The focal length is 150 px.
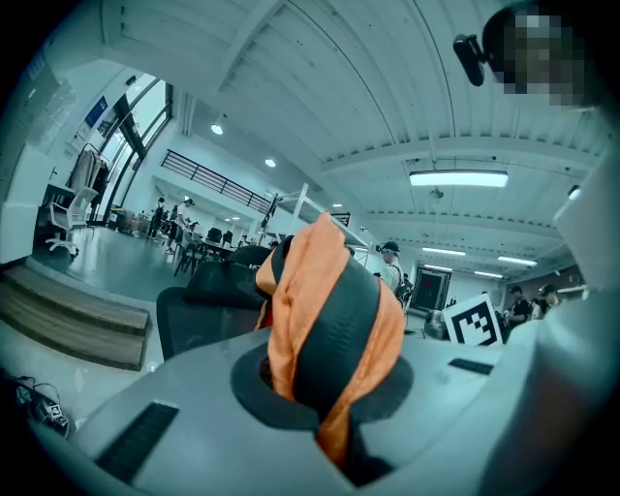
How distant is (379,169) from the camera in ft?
6.700

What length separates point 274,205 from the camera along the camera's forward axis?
6.235ft

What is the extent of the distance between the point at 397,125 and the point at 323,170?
4.301 ft

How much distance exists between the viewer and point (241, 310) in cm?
56.6

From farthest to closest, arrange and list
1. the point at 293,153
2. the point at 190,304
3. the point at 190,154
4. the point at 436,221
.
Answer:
the point at 190,154 > the point at 436,221 > the point at 293,153 > the point at 190,304

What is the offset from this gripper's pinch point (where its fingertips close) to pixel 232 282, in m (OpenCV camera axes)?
(-0.326, 0.089, 0.425)

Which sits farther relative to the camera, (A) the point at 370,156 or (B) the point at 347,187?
(B) the point at 347,187

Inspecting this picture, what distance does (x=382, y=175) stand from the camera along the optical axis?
85.08 inches

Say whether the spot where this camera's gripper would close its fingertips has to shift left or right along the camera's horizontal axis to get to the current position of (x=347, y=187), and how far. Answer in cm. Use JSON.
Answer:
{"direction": "right", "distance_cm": 70.2}

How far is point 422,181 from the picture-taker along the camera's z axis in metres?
1.502

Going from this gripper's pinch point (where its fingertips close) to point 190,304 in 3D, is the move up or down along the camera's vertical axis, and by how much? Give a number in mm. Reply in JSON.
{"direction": "down", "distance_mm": 160}

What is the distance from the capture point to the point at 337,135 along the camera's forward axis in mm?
1657

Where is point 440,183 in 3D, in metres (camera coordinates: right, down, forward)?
(1.569, -0.781, 1.384)

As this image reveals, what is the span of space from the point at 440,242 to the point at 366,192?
3091 millimetres

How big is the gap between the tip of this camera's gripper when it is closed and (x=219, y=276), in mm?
537

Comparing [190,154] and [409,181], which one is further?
[190,154]

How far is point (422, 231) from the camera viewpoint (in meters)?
3.441

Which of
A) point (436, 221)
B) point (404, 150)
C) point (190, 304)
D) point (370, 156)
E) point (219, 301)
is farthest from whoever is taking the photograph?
point (436, 221)

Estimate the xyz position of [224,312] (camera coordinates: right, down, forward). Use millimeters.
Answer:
(-359, 267, 514)

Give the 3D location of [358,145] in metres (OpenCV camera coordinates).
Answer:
(0.632, -1.388, 1.729)

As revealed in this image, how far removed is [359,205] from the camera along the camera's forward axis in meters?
3.345

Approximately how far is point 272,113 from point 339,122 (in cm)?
88.2

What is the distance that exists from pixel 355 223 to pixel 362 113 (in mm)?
2343

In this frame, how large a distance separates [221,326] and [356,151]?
239.0 cm

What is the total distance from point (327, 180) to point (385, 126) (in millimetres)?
1367

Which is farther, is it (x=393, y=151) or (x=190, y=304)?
(x=393, y=151)

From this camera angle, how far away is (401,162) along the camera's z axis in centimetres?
173.3
